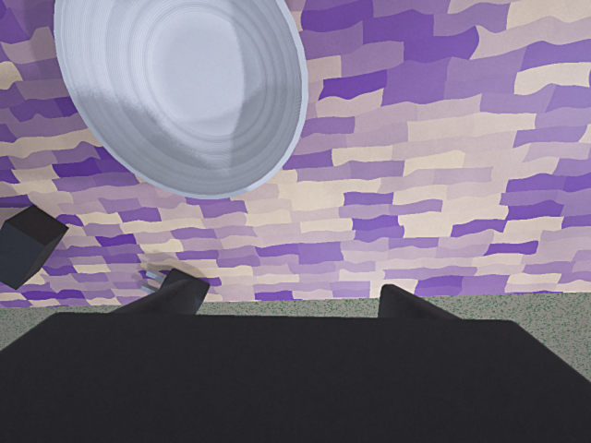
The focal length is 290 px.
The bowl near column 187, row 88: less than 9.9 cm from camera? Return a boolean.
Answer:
false
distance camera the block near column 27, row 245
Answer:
23.2 cm
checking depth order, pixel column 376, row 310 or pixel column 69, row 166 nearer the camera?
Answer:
pixel column 69, row 166
